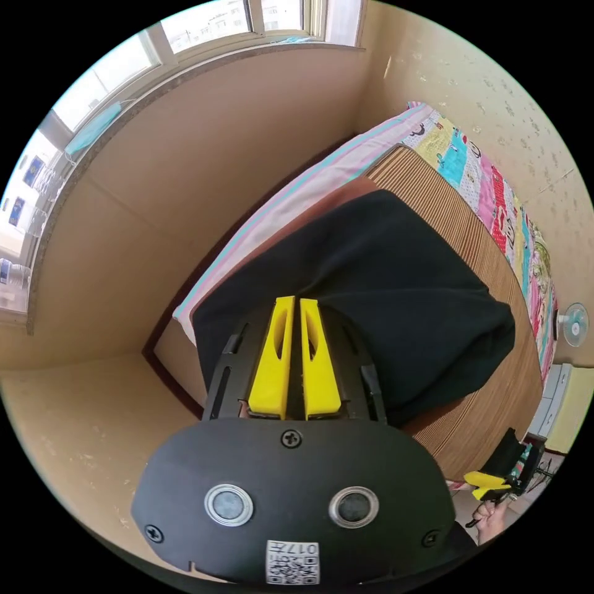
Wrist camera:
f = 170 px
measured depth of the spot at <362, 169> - 0.399 m
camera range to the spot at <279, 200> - 0.382 m
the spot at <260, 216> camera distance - 0.377 m
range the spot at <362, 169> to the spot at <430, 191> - 0.250 m
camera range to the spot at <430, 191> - 0.407 m
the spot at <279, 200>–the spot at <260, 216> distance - 0.062 m
